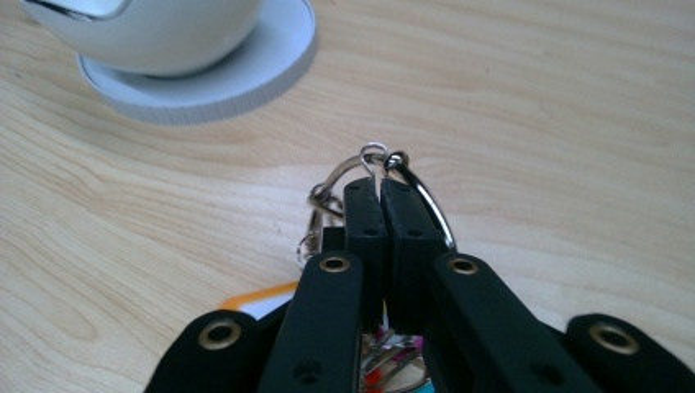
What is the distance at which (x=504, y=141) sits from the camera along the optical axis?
0.708 feet

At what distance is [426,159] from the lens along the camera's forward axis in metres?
0.208

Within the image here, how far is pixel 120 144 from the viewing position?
0.709 ft

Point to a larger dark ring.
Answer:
(430,205)

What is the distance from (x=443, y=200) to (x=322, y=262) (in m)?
0.133

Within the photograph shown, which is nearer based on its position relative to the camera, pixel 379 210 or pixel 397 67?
pixel 379 210

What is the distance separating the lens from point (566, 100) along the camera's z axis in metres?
0.236

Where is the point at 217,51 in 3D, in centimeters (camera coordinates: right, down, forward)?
(-7.5, -8.4, 20.6)

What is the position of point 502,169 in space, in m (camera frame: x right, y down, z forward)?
(0.090, -0.015, 0.205)

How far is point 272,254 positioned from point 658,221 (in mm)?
202

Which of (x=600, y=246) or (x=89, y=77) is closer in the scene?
(x=600, y=246)

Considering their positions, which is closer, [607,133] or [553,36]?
[607,133]

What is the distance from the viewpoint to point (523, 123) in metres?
0.224

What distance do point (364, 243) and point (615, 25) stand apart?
32.8 centimetres

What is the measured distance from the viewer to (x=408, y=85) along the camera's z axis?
0.798ft

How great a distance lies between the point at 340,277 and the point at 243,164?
0.505 feet

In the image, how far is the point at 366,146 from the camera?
20.5 cm

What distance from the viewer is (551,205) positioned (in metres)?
0.192
